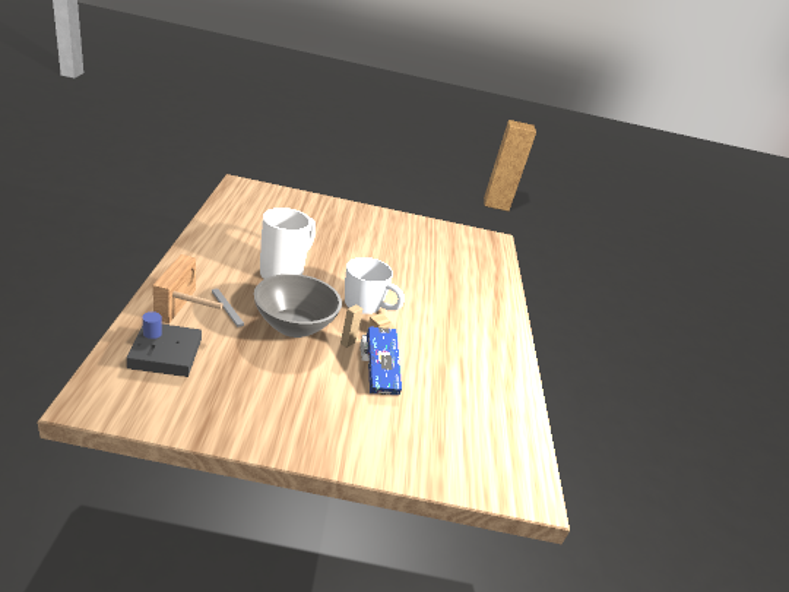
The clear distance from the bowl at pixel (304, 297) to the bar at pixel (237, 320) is 0.030 metres.
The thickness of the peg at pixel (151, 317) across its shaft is 0.024 metres.
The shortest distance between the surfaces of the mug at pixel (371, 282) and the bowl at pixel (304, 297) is 0.035 metres.
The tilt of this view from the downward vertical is 58°.
